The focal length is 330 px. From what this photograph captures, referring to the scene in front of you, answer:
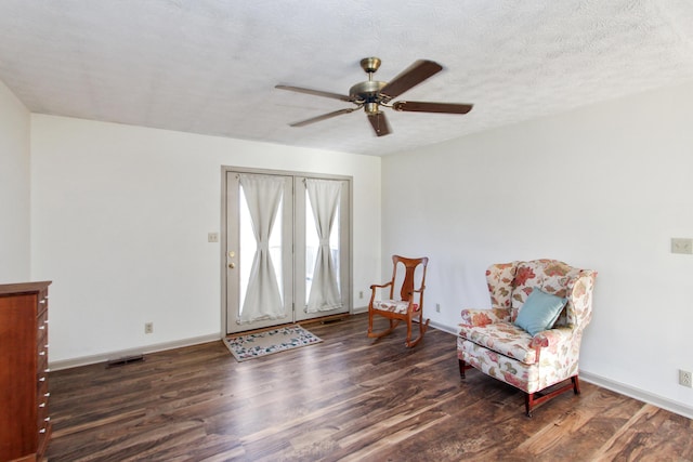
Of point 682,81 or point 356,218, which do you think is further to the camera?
point 356,218

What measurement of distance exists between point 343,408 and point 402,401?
1.56 feet

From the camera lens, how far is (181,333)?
12.5 ft

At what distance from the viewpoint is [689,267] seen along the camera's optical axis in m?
2.46

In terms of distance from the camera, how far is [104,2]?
1.52m

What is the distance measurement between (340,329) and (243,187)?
7.36ft

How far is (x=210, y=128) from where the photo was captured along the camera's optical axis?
3.61m

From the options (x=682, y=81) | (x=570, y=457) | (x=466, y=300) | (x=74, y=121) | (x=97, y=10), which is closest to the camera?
(x=97, y=10)

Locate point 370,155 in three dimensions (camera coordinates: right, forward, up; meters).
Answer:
(0.38, 5.18, 1.18)

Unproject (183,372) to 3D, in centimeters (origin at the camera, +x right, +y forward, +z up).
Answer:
(-156, 319, -136)

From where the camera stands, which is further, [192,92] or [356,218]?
[356,218]

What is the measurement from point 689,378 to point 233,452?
327cm

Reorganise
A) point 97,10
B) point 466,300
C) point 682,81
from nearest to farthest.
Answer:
point 97,10, point 682,81, point 466,300

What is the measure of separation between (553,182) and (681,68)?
47.0 inches

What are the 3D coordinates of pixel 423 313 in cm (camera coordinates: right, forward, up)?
(108, 466, -115)

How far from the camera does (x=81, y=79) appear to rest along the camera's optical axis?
2.37 meters

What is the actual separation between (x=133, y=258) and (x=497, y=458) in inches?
146

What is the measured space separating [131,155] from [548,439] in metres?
4.43

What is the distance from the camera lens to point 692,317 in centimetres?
246

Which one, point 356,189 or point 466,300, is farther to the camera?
point 356,189

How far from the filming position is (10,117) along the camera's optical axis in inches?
102

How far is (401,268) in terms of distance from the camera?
498cm

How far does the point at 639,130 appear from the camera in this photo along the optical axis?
2.68 meters
